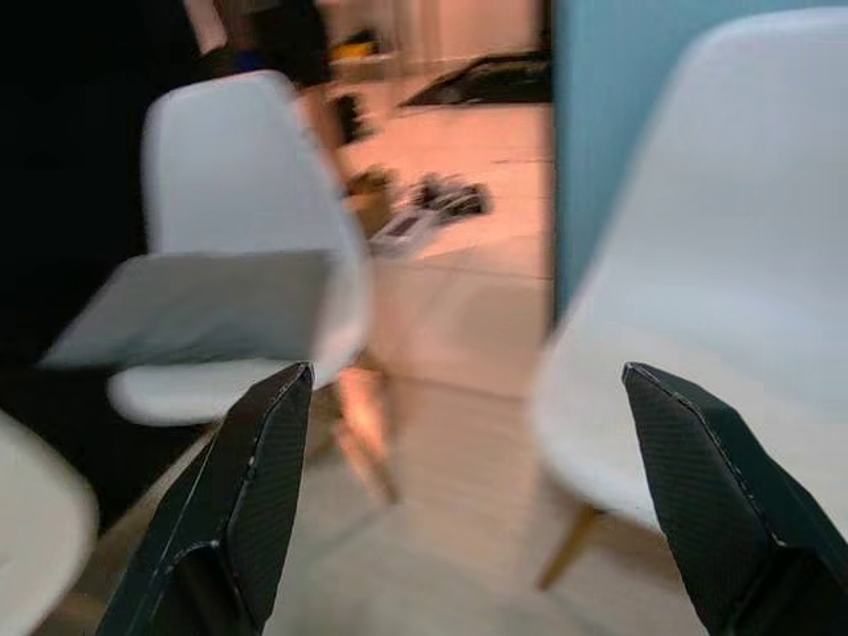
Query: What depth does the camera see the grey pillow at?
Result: About 0.859 metres
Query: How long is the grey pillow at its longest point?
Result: About 0.382 metres
